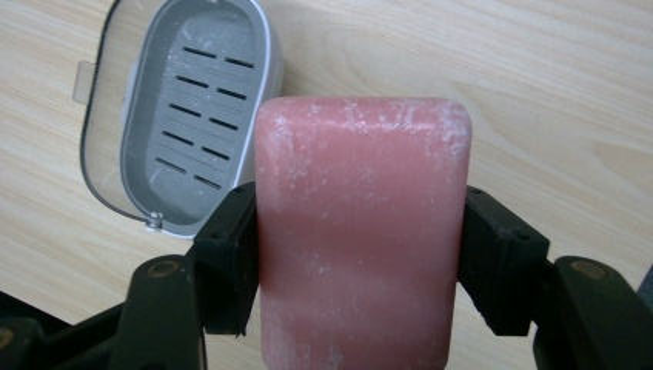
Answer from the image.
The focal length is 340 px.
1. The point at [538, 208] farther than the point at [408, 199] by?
Around 4.8 inches, I think.
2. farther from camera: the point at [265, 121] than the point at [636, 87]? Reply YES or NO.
NO
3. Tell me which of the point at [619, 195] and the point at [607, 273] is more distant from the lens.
The farther one is the point at [619, 195].
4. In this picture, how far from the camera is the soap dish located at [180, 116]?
That's 7.6 inches.
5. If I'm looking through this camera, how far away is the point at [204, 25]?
Approximately 7.3 inches.
